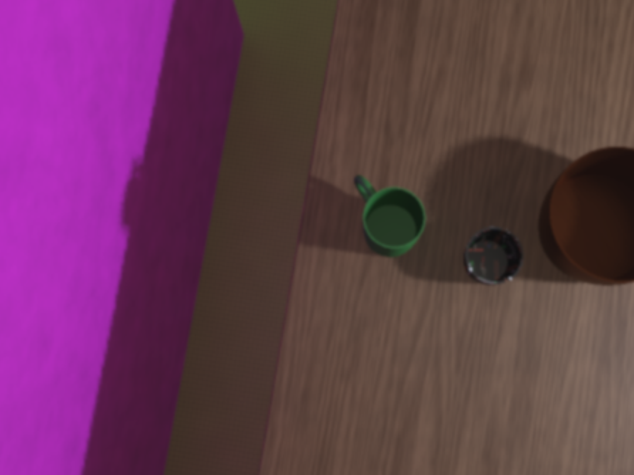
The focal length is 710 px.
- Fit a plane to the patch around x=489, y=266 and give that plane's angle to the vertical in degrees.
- Roughly 90 degrees.
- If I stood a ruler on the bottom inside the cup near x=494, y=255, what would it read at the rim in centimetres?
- Roughly 5 cm.
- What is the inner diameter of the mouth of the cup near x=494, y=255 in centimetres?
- Roughly 6 cm.
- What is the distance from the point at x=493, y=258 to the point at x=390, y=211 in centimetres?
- Roughly 14 cm.
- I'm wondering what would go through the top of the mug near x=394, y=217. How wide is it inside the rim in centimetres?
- Roughly 7 cm.
